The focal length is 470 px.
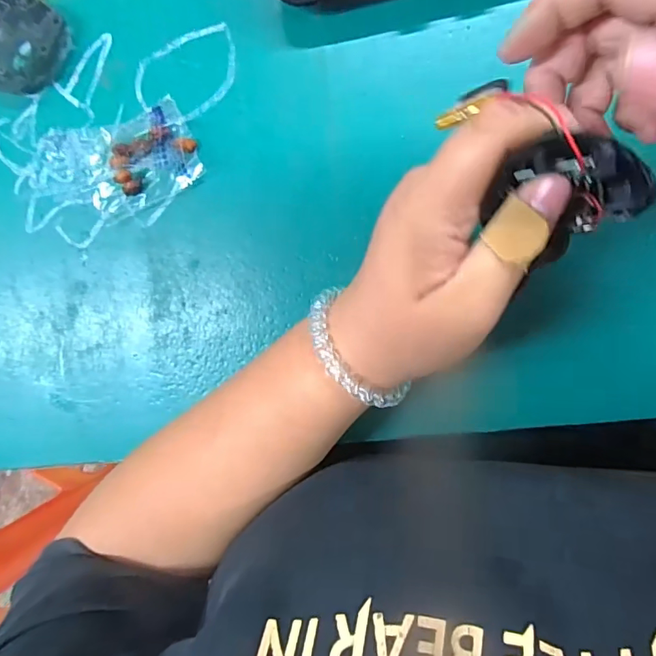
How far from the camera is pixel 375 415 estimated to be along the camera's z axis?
0.947 feet

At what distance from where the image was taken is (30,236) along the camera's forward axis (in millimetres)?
313

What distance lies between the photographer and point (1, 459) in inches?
13.35

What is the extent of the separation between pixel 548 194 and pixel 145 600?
24.2 centimetres

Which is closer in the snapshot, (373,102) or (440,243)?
(440,243)

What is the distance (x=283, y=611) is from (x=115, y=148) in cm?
27.1

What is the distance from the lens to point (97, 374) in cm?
31.5

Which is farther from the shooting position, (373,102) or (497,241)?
(373,102)

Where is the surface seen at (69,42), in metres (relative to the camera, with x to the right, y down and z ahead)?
(-0.161, -0.180, 0.299)

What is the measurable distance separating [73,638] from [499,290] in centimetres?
22.2

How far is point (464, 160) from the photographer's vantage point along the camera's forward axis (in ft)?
0.48

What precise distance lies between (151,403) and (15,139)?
19.2 centimetres

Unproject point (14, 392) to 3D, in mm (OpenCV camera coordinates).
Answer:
(-205, 42, 324)

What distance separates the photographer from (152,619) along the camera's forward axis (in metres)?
0.21

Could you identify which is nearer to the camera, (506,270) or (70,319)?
(506,270)

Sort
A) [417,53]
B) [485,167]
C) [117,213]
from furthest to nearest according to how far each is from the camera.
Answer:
[117,213] > [417,53] > [485,167]

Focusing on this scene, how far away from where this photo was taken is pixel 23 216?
0.31 metres

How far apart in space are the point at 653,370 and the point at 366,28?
0.862ft

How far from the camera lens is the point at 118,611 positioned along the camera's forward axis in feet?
0.72

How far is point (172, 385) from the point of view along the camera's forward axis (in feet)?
1.01

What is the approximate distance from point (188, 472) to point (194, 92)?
0.22 meters

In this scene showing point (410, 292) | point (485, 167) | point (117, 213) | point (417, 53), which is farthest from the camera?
point (117, 213)

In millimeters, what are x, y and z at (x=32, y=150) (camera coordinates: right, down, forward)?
(-190, -115, 311)
